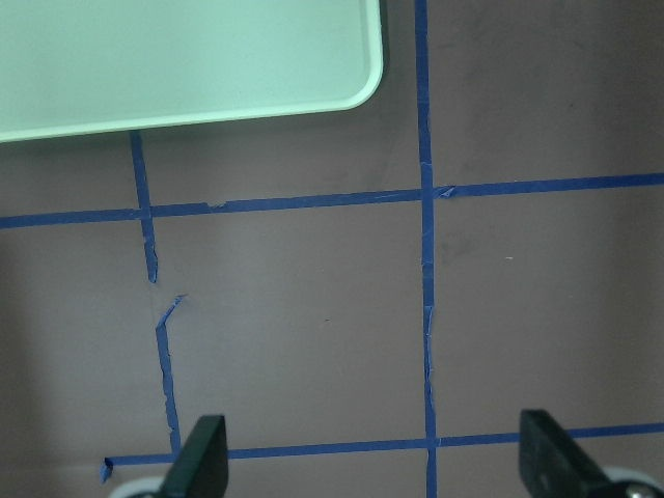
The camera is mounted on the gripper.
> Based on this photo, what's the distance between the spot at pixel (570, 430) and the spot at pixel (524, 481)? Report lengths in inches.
Straight line: 14.7 in.
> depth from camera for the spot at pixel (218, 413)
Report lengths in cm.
45.2 cm.
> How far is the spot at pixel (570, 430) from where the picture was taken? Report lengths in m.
Close to 0.459 m.
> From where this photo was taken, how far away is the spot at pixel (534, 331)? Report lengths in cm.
It's about 43.9 cm away.
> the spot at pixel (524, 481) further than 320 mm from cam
no
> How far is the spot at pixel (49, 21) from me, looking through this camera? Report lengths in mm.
The spot at pixel (49, 21) sits about 380 mm away.
